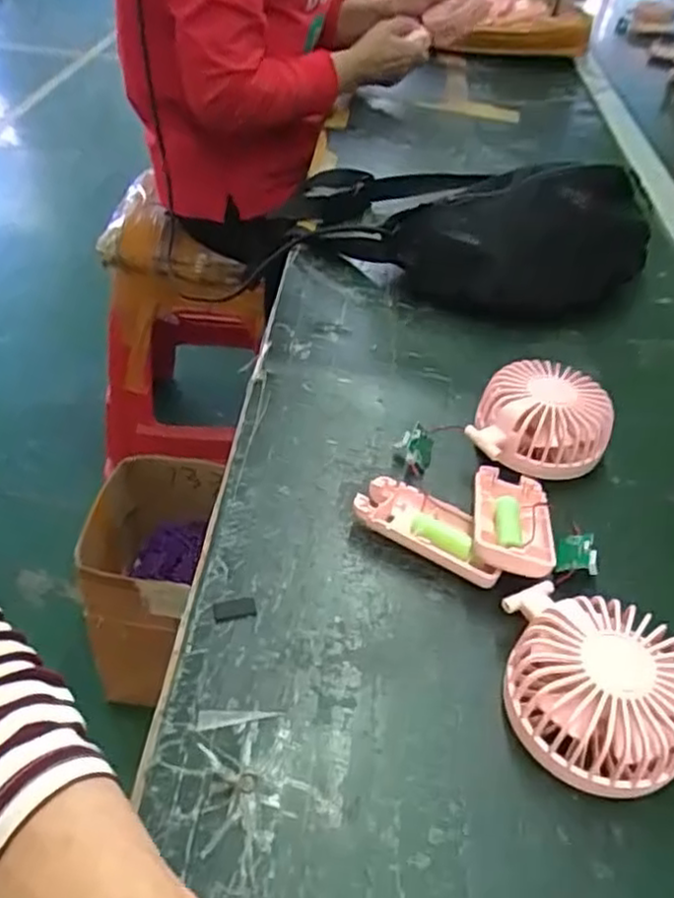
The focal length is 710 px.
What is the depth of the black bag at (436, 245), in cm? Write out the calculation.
Endpoints: (183, 228), (649, 228)
Real span ≈ 44.8 cm
Span in pixels = 649 − 183 = 466 px
Distance = focal length × real span / span in pixels = 710 × 44.8 / 466 = 68.3 cm
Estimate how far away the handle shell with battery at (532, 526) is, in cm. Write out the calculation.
Endpoints: (521, 476), (521, 577)
Real span ≈ 6.1 cm
Span in pixels = 577 − 476 = 101 px
Distance = focal length × real span / span in pixels = 710 × 6.1 / 101 = 42.9 cm
